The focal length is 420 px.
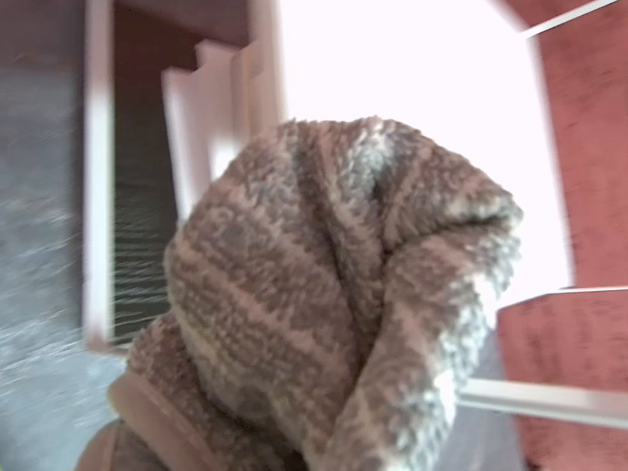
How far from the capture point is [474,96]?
9.39 inches

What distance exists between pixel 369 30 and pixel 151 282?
19.2cm

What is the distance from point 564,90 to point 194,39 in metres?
0.51

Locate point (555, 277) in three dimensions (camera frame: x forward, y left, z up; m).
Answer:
(0.305, -0.177, -0.028)

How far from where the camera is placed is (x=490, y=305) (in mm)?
64

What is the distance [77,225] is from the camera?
0.25 meters

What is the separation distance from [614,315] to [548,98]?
298 mm

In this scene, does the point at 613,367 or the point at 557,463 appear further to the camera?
the point at 557,463

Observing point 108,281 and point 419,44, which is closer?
point 419,44

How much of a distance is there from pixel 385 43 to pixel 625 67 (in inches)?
20.40

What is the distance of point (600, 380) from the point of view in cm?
60.3

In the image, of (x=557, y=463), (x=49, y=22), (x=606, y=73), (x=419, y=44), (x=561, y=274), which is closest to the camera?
(x=419, y=44)

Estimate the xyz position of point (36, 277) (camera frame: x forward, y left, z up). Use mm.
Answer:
(232, 144, -19)

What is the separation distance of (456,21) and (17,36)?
245 millimetres

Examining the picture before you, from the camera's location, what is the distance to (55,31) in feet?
0.82

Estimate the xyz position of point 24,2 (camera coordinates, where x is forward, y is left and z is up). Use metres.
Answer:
(0.238, 0.163, 0.124)

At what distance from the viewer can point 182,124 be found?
0.29 m

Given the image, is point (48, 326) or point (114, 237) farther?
point (114, 237)

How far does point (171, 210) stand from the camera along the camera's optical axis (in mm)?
284

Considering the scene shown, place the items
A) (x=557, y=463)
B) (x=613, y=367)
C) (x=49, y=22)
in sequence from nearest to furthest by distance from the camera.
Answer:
(x=49, y=22) → (x=613, y=367) → (x=557, y=463)

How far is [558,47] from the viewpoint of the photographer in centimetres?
55.9

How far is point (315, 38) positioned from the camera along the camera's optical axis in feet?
0.47

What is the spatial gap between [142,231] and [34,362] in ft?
0.27
